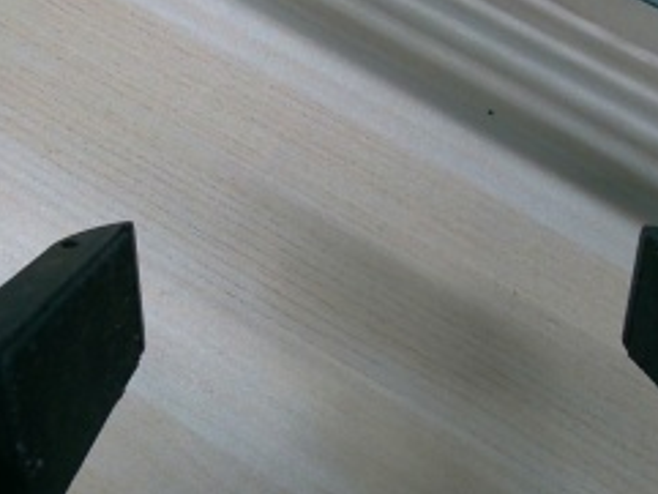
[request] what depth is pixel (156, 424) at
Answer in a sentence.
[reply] That's 14.2 centimeters.
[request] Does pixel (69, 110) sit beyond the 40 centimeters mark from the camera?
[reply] Nope.
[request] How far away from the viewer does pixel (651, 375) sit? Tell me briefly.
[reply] 9.3 centimeters or so.
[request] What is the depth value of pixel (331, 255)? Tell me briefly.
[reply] 13.9 centimeters or so.
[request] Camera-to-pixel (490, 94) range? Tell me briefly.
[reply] Somewhere near 13.6 centimeters.
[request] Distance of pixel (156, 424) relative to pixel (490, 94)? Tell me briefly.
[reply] Approximately 11.0 centimeters.
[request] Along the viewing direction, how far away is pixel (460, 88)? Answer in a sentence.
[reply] The depth is 13.7 centimeters.
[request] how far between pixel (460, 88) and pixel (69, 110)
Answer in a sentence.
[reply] I get 9.7 centimeters.
